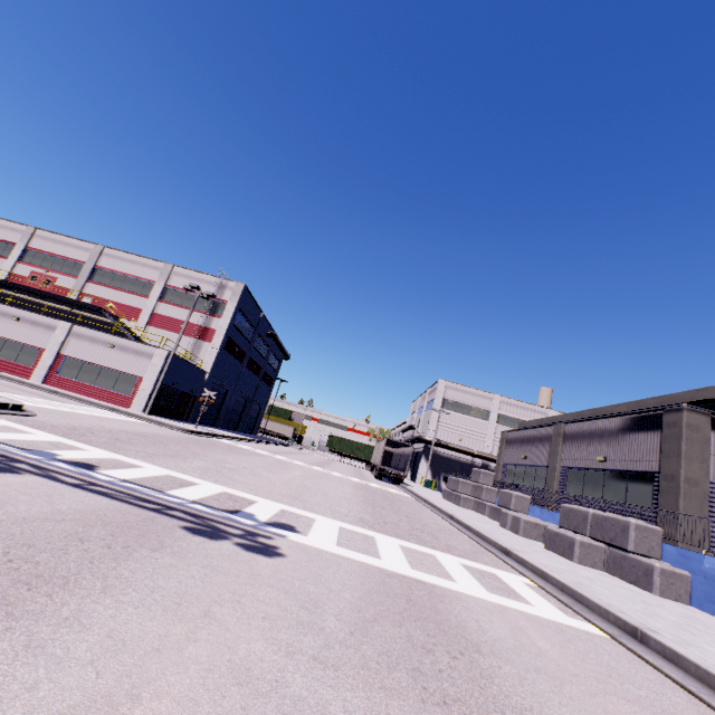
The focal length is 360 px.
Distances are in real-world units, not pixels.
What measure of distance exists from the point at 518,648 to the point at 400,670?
2117 millimetres

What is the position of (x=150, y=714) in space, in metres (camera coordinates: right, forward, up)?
(-1.13, 1.95, -1.95)

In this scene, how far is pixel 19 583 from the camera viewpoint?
9.01 ft

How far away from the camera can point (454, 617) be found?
466 cm

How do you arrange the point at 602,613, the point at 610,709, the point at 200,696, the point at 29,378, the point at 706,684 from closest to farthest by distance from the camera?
the point at 200,696 → the point at 610,709 → the point at 706,684 → the point at 602,613 → the point at 29,378

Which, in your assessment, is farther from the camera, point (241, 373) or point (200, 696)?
point (241, 373)

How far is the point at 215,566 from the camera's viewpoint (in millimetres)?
4074

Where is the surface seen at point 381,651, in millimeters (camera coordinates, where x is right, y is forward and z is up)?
(221, 3289, -2708)

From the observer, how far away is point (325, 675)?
2.72 meters

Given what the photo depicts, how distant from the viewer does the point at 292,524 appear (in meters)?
7.09

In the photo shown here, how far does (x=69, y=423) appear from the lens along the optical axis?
12.0 meters

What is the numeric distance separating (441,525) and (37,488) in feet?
41.2

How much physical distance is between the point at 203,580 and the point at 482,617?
379 cm

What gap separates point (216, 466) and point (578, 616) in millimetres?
10398

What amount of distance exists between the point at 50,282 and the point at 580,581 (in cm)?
4907

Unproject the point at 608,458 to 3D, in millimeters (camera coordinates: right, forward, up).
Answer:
(11839, 16875, -4772)

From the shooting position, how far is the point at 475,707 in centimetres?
286

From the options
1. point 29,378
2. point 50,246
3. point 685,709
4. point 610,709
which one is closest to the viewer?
point 610,709

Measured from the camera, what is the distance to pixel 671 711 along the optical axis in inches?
150

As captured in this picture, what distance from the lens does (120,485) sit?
6297mm

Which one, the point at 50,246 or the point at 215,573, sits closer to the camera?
the point at 215,573

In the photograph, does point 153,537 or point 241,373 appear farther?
point 241,373

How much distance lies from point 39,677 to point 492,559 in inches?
399
